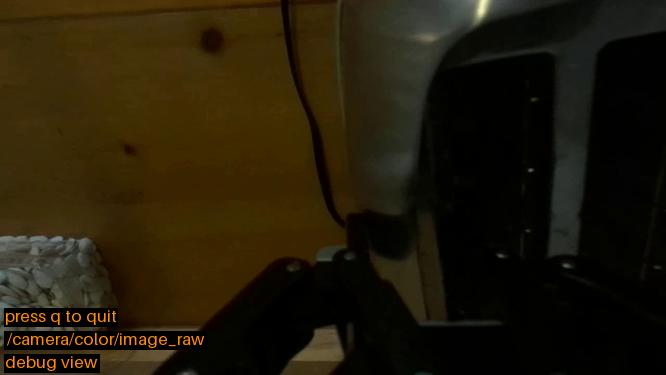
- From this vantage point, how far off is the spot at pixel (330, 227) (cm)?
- roughly 34.0 centimetres
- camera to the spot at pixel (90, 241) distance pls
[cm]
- roughly 35.9 centimetres
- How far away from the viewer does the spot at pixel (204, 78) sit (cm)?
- roughly 28.5 centimetres
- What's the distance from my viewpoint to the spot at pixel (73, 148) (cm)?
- roughly 31.8 centimetres
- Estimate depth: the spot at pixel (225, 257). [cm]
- roughly 36.3 centimetres
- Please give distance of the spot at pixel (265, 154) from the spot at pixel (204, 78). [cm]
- roughly 7.2 centimetres
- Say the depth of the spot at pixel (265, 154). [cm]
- roughly 31.1 centimetres
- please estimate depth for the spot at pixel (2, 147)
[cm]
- roughly 32.1 centimetres
